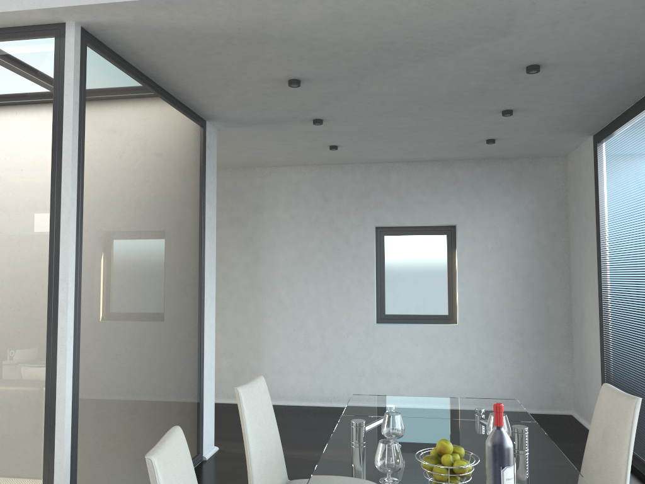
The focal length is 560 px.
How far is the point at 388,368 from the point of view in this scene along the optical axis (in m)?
6.11

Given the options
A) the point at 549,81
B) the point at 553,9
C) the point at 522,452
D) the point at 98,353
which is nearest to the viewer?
the point at 522,452

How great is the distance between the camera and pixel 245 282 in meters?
6.43

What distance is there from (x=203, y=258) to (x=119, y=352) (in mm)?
1382

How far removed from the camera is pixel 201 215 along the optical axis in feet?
14.5

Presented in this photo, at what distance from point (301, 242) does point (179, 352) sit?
2.62 m

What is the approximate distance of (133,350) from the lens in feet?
10.9

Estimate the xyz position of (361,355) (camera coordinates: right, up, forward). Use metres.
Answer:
(0.43, -1.25, 6.17)

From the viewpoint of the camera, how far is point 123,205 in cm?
322

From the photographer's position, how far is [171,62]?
330 cm

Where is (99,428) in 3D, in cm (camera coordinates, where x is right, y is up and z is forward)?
(-118, -99, 295)

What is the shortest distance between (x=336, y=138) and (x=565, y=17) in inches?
103

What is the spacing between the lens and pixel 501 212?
603 cm

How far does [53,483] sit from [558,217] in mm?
5200

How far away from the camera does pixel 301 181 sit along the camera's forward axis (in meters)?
6.40

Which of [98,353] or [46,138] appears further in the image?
[98,353]

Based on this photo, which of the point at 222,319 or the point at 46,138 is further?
the point at 222,319

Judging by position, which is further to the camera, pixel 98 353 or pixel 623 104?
pixel 623 104

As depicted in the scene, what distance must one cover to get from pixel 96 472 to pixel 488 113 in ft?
11.9

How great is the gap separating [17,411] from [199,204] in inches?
82.0

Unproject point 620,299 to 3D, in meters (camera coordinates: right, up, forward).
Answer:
(2.38, -0.46, 4.46)

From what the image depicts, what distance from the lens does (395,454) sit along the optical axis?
1.87 metres

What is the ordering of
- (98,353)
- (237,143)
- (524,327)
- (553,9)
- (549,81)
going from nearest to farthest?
(553,9)
(98,353)
(549,81)
(237,143)
(524,327)
